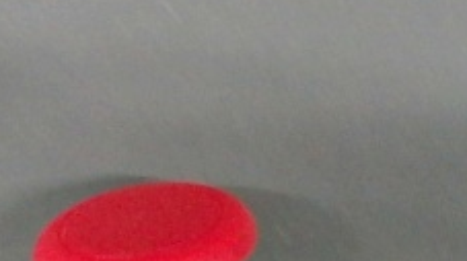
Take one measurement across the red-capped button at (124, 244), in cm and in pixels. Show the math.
Physical size ≈ 3.8 cm
Edges: (38, 244), (254, 244)
Size in the image = 254 - 38 = 216 px
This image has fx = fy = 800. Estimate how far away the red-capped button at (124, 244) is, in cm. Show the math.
Depth = focal length · physical size / size in the image = 800 · 3.8 / 216 = 14.1 cm
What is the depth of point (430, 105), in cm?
15.8
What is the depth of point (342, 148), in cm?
15.9
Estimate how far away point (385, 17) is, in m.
0.15
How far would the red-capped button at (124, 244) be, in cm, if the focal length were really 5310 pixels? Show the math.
Depth = focal length · physical size / size in the image = 5310 · 3.8 / 216 = 93.4 cm
